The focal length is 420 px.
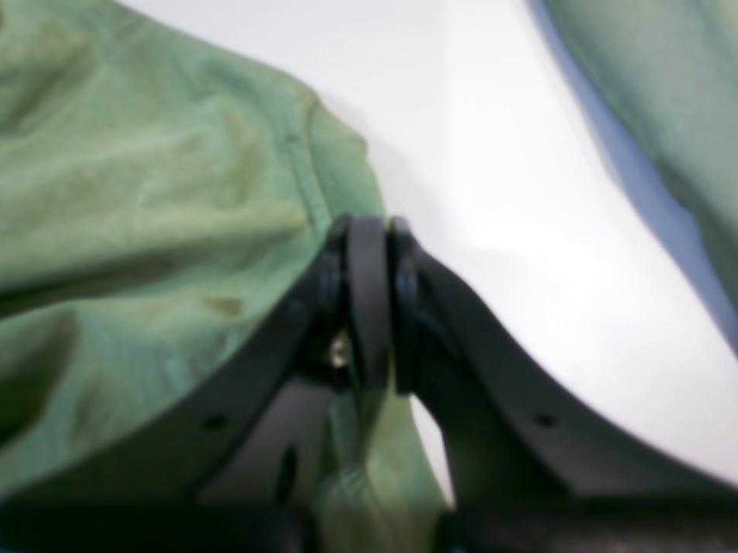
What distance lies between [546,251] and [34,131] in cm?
18.2

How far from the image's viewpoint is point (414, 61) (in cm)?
16.7

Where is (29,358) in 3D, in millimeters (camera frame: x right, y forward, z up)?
(-99, 126, -24)

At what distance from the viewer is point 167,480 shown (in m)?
0.049

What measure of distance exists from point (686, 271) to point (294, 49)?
17.3cm

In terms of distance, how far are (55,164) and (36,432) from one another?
8.3cm

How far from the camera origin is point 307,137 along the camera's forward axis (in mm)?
142

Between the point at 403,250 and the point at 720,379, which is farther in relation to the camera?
the point at 720,379

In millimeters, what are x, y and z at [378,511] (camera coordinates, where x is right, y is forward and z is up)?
(3, 120, -67)

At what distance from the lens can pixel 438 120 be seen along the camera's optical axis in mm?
162

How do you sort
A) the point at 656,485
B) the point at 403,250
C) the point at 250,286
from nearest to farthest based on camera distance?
1. the point at 656,485
2. the point at 403,250
3. the point at 250,286

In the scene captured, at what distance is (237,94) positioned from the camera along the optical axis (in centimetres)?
14.7

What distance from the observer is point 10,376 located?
0.408 ft

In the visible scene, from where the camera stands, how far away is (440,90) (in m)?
0.165

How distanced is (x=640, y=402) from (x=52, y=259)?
0.198m

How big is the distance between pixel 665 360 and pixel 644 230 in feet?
0.160

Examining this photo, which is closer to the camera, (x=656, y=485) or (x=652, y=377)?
(x=656, y=485)

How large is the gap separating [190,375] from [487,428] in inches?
3.69

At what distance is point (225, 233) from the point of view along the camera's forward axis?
5.35 inches

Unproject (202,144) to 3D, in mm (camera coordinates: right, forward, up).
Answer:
(-56, 144, 44)

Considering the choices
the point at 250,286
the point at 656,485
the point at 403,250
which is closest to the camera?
the point at 656,485

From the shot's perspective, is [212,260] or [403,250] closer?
[403,250]

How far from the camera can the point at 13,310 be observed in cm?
13.2
